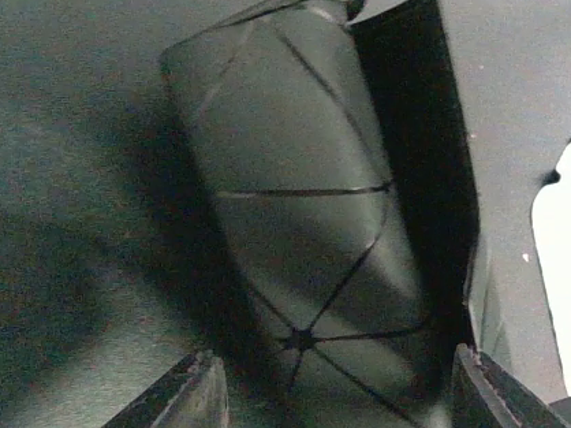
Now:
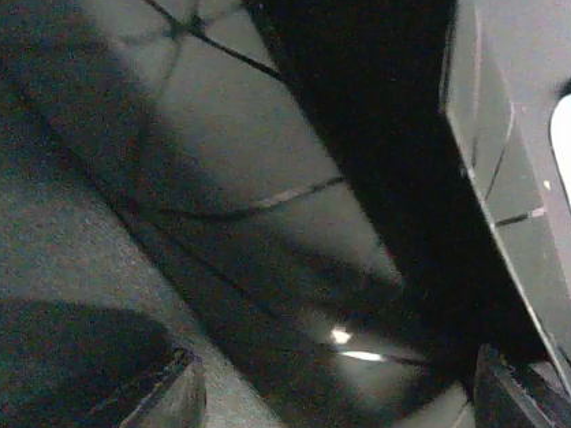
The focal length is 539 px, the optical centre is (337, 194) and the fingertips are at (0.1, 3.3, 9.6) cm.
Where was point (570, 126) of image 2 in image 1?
[548, 210]
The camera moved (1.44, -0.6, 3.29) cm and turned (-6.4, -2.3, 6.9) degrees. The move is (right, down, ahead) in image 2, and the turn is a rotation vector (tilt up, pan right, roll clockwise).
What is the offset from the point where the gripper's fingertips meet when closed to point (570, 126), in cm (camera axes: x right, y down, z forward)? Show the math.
Same point in image 1: (548, 210)
Lens distortion: small
Without the rotation = (548, 210) rotated by (6.4, 2.3, -6.9) degrees = (571, 122)
Disparity in y = 122 − 126 = -4 px, too small to triangulate
Depth by eye ≈ 24.8 cm
Right of the camera = (x − centre x) × depth / focal length = (570 − 337) × 24.8 / 539 = 10.7 cm
Down from the camera = (y − centre y) × depth / focal length = (126 − 194) × 24.8 / 539 = -3.1 cm
Offset = (right, down, depth) − fingertips = (10.7, -3.1, 24.8) − (0.1, 3.3, 9.6) = (10.6, -6.4, 15.2) cm
Between the fingers? no
